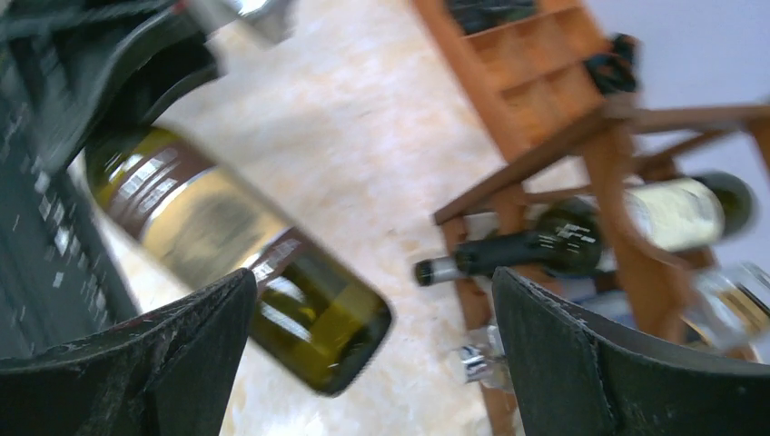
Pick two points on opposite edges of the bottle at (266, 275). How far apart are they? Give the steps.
Physical size: about 20.6 cm
Opposite edges: (102, 138), (368, 360)
Apparent size = sqrt((368 - 102)^2 + (360 - 138)^2) = 346 px
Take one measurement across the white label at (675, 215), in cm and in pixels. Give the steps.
Physical size: about 6.0 cm
Opposite edges: (668, 182), (683, 248)
Apparent size = sqrt((683 - 668)^2 + (248 - 182)^2) = 68 px
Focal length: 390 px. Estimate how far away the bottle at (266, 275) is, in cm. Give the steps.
Depth = focal length * physical size / apparent size = 390 * 20.6 / 346 = 23.2 cm
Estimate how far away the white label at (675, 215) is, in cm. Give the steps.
Depth = focal length * physical size / apparent size = 390 * 6.0 / 68 = 34.4 cm
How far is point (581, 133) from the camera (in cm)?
26.2
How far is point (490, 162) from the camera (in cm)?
52.8
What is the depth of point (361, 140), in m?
0.478
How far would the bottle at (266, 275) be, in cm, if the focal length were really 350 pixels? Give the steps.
Depth = focal length * physical size / apparent size = 350 * 20.6 / 346 = 20.8 cm
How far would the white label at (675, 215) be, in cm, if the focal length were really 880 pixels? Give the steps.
Depth = focal length * physical size / apparent size = 880 * 6.0 / 68 = 77.6 cm
